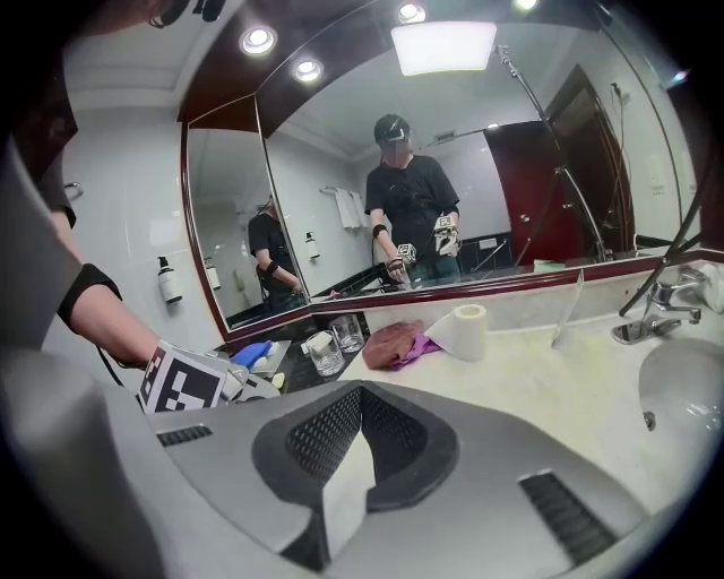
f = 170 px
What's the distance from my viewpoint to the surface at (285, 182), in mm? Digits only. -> 918
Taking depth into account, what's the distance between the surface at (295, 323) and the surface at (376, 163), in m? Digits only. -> 1.845
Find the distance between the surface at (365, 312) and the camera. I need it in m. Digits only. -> 0.520
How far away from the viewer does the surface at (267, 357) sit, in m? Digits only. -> 0.489
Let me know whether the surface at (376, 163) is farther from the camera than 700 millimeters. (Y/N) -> Y.
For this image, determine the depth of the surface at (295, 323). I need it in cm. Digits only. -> 63.3
